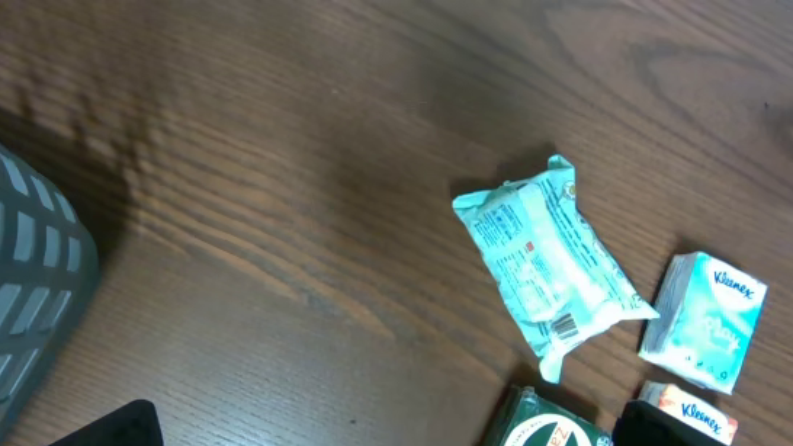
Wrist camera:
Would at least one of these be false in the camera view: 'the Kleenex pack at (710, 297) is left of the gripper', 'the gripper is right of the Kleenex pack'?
yes

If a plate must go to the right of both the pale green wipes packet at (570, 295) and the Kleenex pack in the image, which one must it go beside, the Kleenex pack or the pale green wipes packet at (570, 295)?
the Kleenex pack

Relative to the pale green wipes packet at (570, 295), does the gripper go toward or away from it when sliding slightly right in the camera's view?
toward

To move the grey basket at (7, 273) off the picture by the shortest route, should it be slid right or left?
left

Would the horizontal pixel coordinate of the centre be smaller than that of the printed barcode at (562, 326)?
yes

